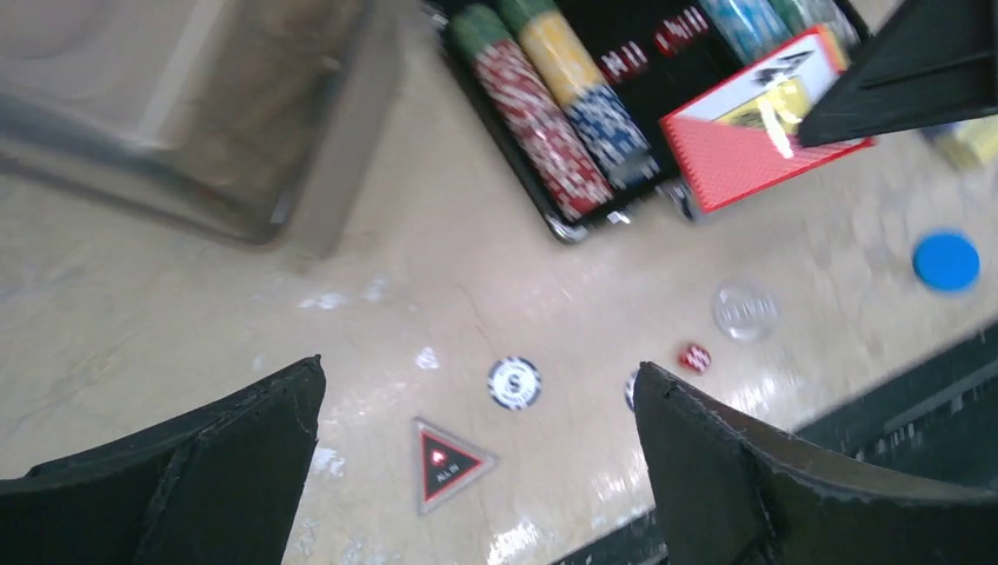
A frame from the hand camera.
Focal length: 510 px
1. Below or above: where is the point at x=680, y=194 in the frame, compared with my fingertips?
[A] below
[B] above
B
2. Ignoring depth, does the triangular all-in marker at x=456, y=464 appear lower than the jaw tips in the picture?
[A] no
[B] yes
B
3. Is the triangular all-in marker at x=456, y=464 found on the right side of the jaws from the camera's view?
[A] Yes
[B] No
B
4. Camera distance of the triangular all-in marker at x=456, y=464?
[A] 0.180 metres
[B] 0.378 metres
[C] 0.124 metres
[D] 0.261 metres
B
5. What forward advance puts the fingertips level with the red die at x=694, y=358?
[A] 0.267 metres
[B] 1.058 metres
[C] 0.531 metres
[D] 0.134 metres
D
